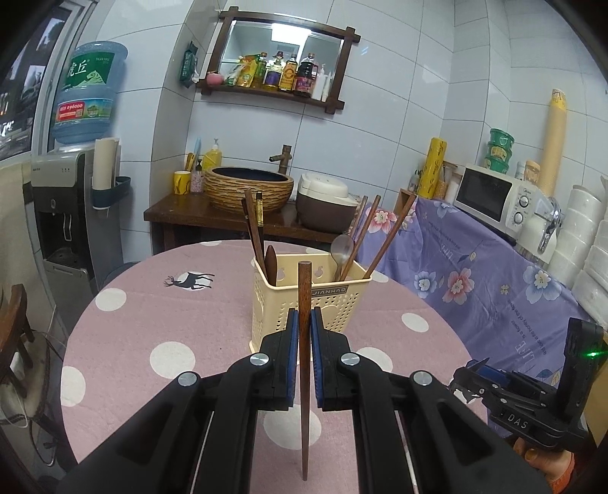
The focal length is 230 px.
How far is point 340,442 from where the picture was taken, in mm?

216 mm

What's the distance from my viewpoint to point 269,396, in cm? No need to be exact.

6 cm

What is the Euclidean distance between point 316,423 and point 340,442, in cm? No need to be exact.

4 cm

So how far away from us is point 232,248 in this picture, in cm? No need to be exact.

61 cm

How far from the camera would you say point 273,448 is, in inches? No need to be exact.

8 in

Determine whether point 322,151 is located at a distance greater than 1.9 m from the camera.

no

